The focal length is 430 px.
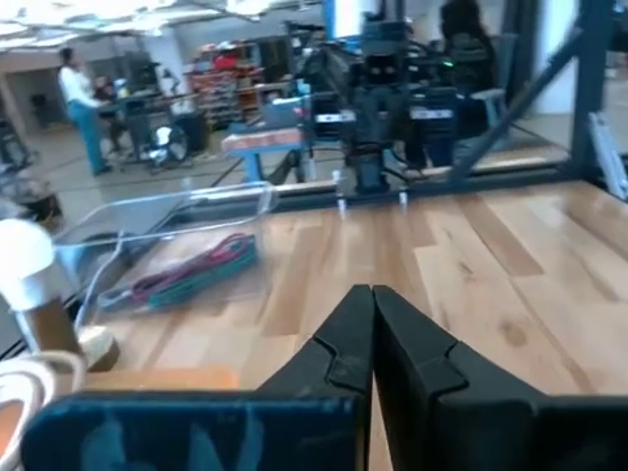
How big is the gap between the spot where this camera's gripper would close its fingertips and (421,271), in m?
0.412

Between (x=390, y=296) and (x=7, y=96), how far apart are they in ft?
18.380

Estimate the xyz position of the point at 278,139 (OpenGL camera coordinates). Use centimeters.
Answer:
(-15.4, 41.9, -186.5)

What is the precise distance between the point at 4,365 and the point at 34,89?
5356mm

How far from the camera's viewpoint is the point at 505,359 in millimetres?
344

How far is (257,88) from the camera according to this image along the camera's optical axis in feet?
15.815

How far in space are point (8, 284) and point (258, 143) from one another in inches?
62.19

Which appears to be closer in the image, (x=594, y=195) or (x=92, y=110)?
(x=594, y=195)

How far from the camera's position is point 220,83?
15.697 feet

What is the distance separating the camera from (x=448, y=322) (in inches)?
15.83

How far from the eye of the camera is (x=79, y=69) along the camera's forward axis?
15.294 feet

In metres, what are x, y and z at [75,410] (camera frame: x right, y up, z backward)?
(-0.019, -0.014, -0.035)

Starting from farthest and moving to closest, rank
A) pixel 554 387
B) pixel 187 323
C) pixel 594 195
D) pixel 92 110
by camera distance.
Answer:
pixel 92 110, pixel 594 195, pixel 187 323, pixel 554 387

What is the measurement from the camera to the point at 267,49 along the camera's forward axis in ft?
15.335

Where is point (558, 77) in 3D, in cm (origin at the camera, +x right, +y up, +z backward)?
(41.0, 26.5, -68.7)

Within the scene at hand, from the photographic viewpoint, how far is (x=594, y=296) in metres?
0.401

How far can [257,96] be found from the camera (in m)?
4.873

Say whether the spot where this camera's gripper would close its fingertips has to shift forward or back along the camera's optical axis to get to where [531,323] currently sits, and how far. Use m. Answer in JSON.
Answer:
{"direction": "forward", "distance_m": 0.271}

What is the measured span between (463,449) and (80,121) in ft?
17.666

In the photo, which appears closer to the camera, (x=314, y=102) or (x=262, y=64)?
(x=314, y=102)

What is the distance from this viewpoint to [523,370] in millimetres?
328

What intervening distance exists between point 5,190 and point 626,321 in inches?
175.06

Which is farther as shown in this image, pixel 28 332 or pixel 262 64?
pixel 262 64

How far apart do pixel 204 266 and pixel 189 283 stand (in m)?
0.032

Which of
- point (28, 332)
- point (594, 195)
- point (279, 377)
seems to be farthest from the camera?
point (594, 195)

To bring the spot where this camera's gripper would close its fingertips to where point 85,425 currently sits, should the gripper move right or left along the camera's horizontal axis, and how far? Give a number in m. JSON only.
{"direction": "left", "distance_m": 0.035}

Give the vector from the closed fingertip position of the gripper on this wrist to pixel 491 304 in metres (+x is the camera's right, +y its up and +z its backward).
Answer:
(0.163, -0.049, -0.309)
